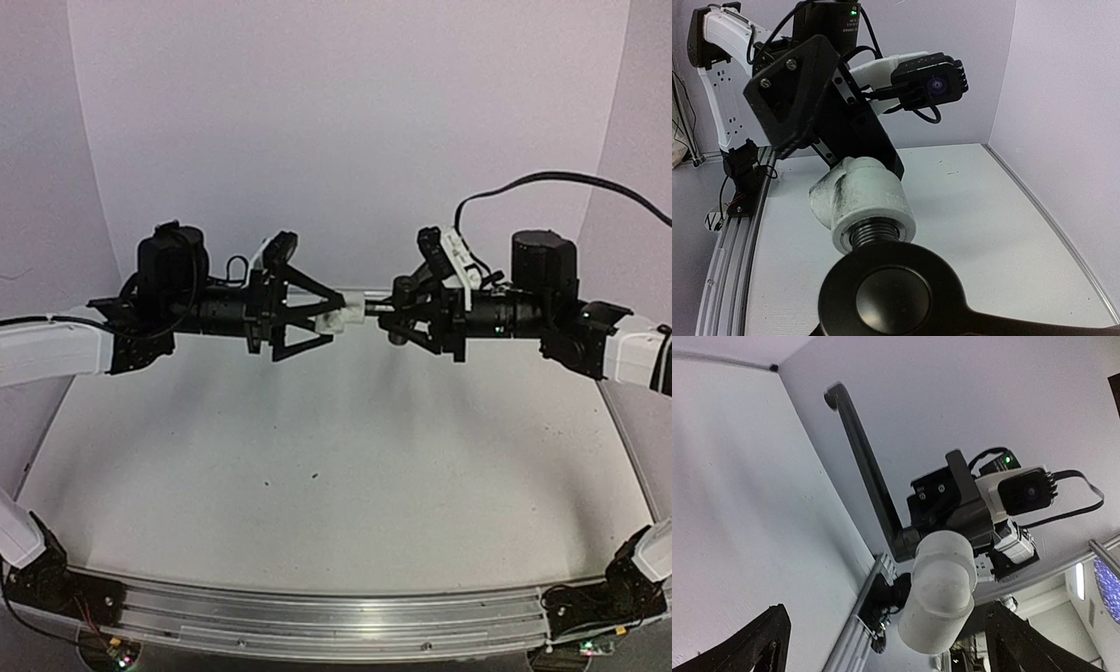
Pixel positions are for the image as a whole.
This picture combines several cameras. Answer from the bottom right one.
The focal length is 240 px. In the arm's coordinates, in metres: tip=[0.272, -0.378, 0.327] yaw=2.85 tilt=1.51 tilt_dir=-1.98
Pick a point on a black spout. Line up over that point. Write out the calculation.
Black spout: at (869, 472)
Going straight down, the gripper lands at: (676, 642)
Gap right in the image ≈ -0.011 m (measured in the arm's xy plane; from this camera angle, the point appears right of the landing spot)
Gap up in the image ≈ 0.134 m
Image right, in the arm's axes = (cos(yaw), sin(yaw)) = (cos(2.85), sin(2.85)) = (-0.958, 0.287)
Image up, in the arm's axes = (-sin(yaw), cos(yaw)) = (-0.287, -0.958)
Move = gap right × image right + gap up × image up = -0.011 × (-0.958, 0.287) + 0.134 × (-0.287, -0.958) = (-0.028, -0.132) m
Target = tip + move = (0.272, -0.378) + (-0.028, -0.132) = (0.244, -0.510) m
Length of the move = √((-0.028)² + (-0.132)²) = 0.135 m
Lined up to begin with (within 0.02 m)? 0.135 ≥ 0.02, so no
